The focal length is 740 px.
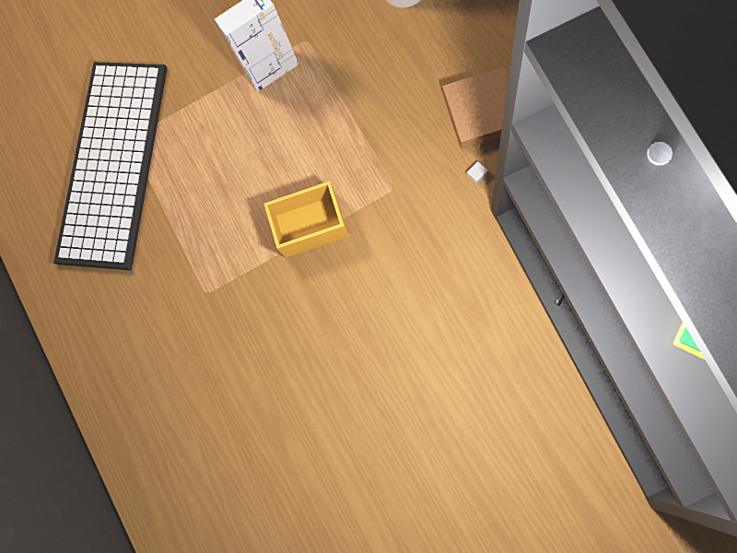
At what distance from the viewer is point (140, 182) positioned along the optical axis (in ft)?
3.976

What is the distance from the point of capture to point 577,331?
3.522 ft

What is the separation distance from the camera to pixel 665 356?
72.7cm

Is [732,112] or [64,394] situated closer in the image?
[732,112]

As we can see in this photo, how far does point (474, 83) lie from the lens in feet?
3.811

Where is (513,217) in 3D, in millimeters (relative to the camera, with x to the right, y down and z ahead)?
(220, -89, 1122)

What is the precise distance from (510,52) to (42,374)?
2.954ft

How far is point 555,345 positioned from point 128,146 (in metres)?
0.757

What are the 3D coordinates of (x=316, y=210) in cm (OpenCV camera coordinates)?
(-8.3, -10.5, 117.6)

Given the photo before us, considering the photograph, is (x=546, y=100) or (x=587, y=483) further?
(x=587, y=483)

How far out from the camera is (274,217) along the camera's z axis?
3.784 ft

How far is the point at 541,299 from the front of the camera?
3.576ft

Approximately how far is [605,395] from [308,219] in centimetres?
51.9

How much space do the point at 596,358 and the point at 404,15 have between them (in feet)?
2.097

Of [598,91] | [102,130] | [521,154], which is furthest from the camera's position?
[102,130]

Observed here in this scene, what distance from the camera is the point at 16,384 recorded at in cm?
105.8

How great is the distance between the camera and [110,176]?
1.218 m
